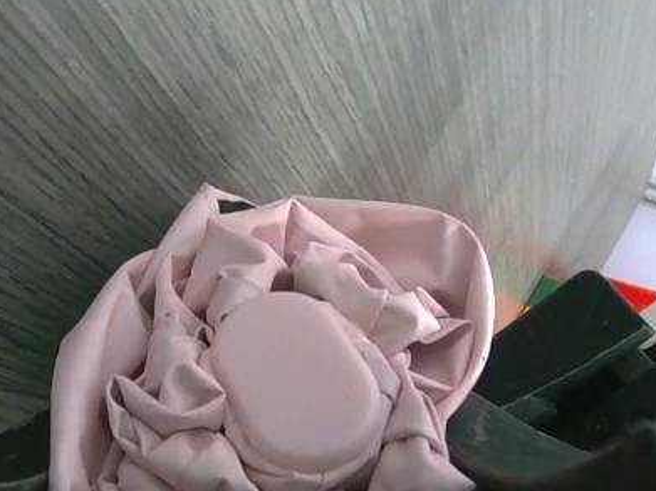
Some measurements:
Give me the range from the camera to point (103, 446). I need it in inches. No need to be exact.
~3in
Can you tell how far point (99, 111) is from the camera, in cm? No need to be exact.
~11cm
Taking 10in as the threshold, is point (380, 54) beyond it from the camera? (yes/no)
No
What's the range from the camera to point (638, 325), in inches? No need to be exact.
~7in
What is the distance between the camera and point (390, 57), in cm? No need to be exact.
~18cm
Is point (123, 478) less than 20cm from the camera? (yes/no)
Yes
